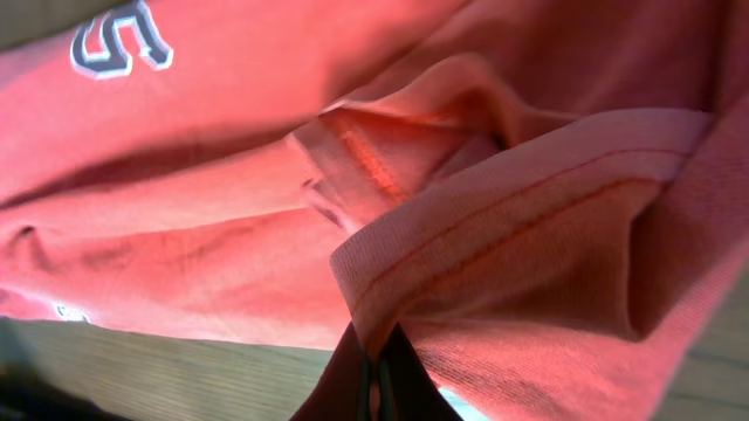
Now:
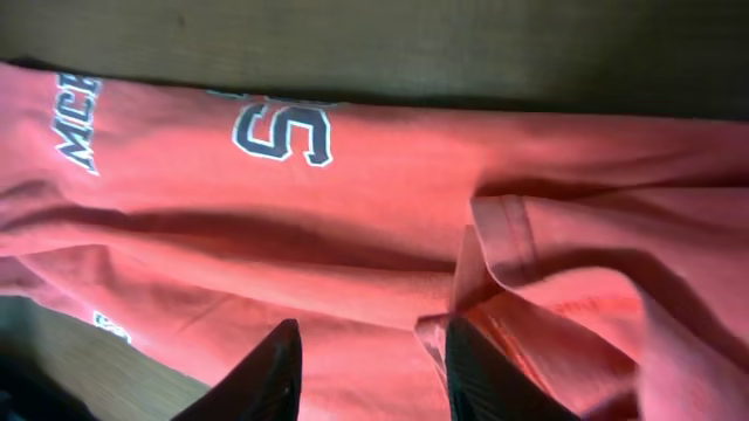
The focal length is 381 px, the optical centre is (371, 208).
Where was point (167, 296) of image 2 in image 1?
[96, 259]
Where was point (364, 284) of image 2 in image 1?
[240, 169]
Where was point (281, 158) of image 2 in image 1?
[127, 70]
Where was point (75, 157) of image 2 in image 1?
out of view
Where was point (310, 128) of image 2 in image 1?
[134, 20]
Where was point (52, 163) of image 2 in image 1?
out of view
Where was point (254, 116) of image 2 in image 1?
[85, 33]
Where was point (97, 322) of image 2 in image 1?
[61, 315]
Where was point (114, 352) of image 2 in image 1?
[91, 342]
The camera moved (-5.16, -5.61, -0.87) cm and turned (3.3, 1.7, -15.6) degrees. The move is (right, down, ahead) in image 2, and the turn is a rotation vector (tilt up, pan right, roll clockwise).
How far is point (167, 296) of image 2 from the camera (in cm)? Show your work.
Match in image 1: (96, 259)
Lens distortion: small
Corrected for the turn = (96, 259) rotated by (-3.3, -1.7, 15.6) degrees = (71, 203)
Shift in x = 71 − 167 = -96 px
Pixels from centre = 71 − 371 = -300 px
Depth = (focal length × move right − pixels from centre × move ahead) / shift = (381 × (-5.16) − (-300) × (-0.87)) / (-96) = (-1965.96 − 261) / (-96) = -2226.96 / (-96) = 23.2 cm
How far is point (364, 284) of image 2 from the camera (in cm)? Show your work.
Match in image 1: (240, 169)
Lens distortion: small
Corrected for the turn = (240, 169) rotated by (-3.3, -1.7, 15.6) degrees = (241, 155)
Shift in y = 155 − 284 = -129 px
Pixels from centre = 155 − 208 = -53 px
Depth = (focal length × move down − pixels from centre × move ahead) / shift = (381 × (-5.61) − (-53) × (-0.87)) / (-129) = (-2137.41 − 46.11) / (-129) = -2183.52 / (-129) = 16.9 cm
